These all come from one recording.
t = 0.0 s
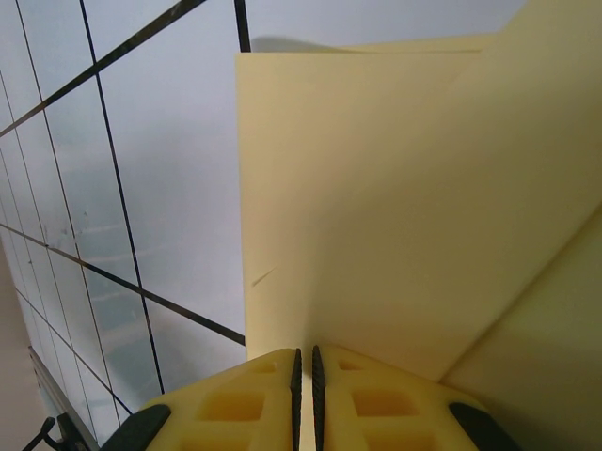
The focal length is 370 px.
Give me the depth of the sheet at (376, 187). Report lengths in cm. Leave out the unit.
7.3
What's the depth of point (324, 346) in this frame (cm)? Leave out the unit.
8.8
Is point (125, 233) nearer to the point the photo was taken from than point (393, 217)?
No
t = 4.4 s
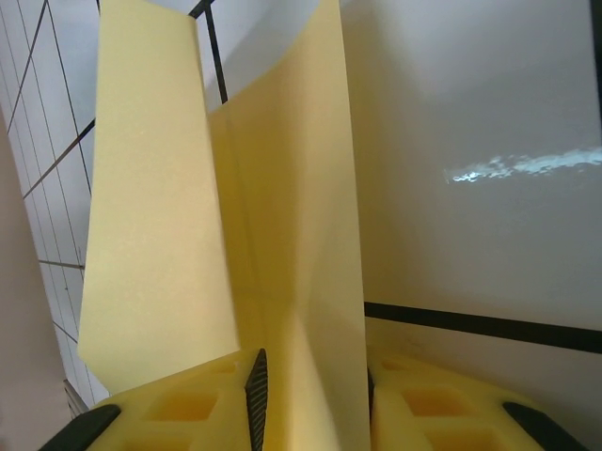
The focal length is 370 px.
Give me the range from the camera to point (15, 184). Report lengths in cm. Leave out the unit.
58.5
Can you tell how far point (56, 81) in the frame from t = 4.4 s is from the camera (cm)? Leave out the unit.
28.5
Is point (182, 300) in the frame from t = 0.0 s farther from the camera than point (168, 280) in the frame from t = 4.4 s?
Yes
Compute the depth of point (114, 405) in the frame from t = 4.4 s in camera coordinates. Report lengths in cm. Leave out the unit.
6.4
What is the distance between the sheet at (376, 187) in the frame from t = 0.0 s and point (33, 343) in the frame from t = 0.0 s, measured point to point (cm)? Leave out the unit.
66.8
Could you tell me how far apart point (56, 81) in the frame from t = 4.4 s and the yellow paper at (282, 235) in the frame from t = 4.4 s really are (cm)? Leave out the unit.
28.2
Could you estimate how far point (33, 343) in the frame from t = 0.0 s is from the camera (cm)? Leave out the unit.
55.9
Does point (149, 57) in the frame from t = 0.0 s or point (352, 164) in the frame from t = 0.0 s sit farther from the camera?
point (149, 57) in the frame from t = 0.0 s
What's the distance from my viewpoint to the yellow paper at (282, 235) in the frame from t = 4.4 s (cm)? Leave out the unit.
10.6
